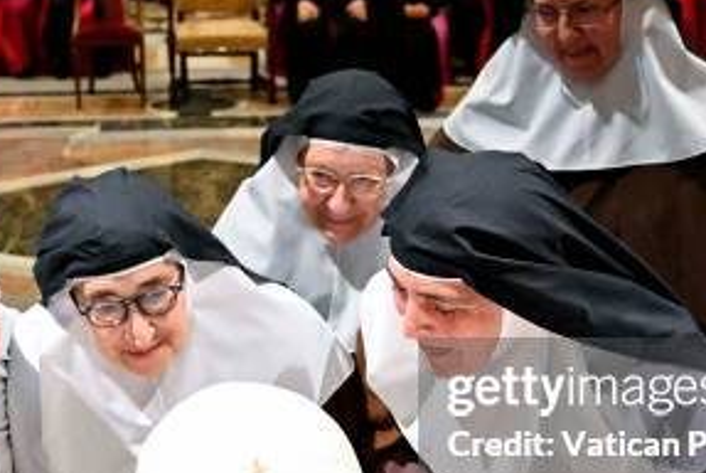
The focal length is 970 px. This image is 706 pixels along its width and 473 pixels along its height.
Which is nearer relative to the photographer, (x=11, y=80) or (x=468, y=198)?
(x=468, y=198)

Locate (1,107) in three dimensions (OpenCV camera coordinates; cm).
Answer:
(-281, -103, 762)

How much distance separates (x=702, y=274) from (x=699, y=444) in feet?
3.33

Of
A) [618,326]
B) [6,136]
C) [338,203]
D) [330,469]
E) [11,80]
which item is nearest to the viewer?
[330,469]

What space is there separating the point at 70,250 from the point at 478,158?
2.64 ft

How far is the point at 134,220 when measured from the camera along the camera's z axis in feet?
6.16

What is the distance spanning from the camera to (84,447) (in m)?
1.89

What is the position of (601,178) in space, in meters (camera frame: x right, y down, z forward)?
(0.68, -0.16, 2.72)

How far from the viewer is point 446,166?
1.88 metres

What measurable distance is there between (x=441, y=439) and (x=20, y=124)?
609 centimetres

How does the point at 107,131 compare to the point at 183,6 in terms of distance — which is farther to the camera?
the point at 183,6

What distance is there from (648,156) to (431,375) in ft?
3.73

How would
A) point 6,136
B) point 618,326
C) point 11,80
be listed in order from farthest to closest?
point 11,80
point 6,136
point 618,326

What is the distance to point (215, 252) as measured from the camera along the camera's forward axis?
2.02 m

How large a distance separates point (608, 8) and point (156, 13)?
8544 mm

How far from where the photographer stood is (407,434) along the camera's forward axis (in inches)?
74.6

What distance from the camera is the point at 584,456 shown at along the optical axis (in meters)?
1.75

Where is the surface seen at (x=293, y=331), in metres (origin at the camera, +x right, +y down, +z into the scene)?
(-0.13, 0.20, 2.09)

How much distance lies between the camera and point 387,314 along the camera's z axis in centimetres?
196

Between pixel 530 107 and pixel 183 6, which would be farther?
pixel 183 6

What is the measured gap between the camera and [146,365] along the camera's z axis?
6.35 feet

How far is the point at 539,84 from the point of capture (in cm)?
284

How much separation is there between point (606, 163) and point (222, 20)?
19.6 feet
